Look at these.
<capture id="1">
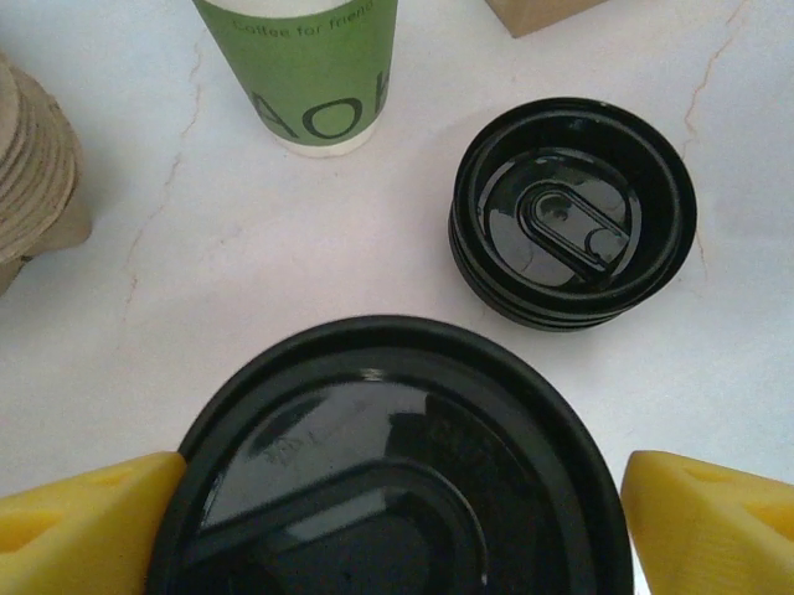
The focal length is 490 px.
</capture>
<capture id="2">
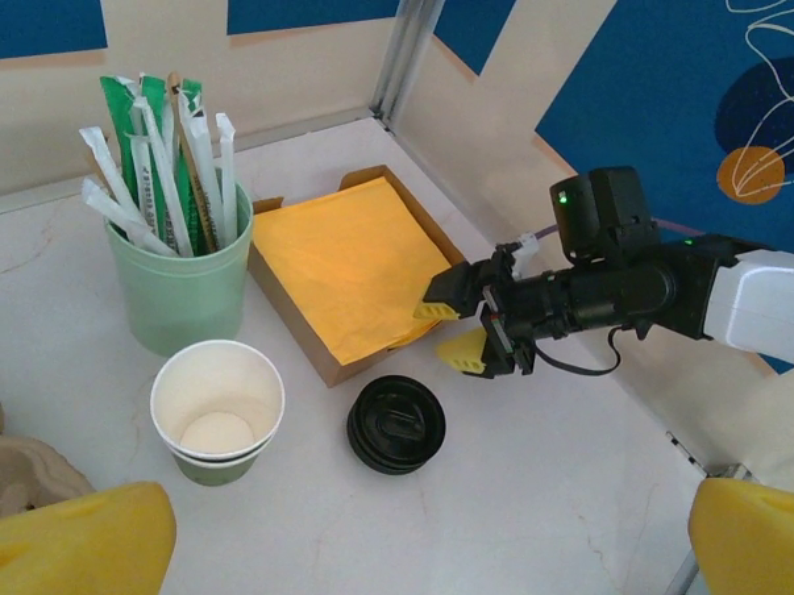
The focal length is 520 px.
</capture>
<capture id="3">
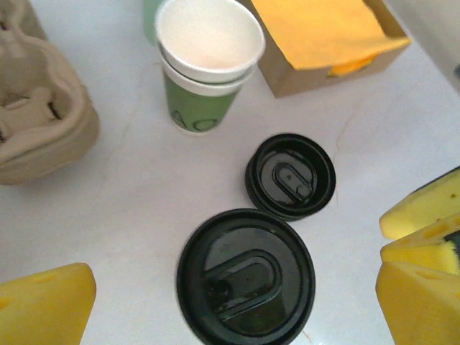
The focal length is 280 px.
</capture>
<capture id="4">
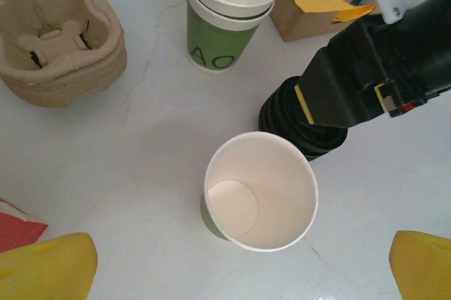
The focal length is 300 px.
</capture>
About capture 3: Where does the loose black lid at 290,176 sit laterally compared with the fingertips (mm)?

Probably 61 millimeters to the right.

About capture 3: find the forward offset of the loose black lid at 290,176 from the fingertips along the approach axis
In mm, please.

202 millimeters along the approach axis.

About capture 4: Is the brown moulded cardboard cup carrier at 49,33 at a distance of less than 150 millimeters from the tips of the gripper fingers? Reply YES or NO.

NO

